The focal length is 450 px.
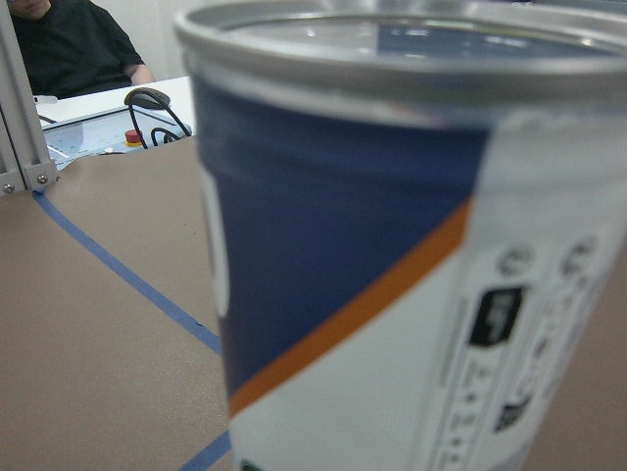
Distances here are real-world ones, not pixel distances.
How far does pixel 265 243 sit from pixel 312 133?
0.086ft

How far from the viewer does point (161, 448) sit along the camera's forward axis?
0.237 m

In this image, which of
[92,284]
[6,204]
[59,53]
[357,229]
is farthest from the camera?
[59,53]

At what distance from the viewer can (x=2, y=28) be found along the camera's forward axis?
405 mm

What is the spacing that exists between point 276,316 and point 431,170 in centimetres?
4.7

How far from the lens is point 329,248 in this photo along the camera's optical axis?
0.091m

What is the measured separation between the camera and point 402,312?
3.67 inches

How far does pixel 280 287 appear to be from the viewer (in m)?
0.101

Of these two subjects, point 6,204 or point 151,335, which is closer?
point 151,335

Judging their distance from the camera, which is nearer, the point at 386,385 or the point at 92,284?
the point at 386,385

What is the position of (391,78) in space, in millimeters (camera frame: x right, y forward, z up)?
(15, 85, 30)

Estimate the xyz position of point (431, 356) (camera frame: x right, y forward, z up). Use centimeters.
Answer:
(2.6, 10.1, -2.6)

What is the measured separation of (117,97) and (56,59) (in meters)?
0.426

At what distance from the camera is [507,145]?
0.287 ft

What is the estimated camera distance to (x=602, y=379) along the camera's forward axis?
283 mm

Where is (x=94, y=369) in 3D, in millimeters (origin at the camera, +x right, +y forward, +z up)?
(-135, 280, -81)

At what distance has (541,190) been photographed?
9.2 cm

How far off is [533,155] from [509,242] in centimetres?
1.9

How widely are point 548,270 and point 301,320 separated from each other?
0.062 m

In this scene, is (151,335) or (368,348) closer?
(368,348)

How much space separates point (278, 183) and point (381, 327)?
37 mm

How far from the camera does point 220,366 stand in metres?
0.285

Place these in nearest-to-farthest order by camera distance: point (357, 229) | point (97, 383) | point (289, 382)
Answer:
point (357, 229)
point (289, 382)
point (97, 383)
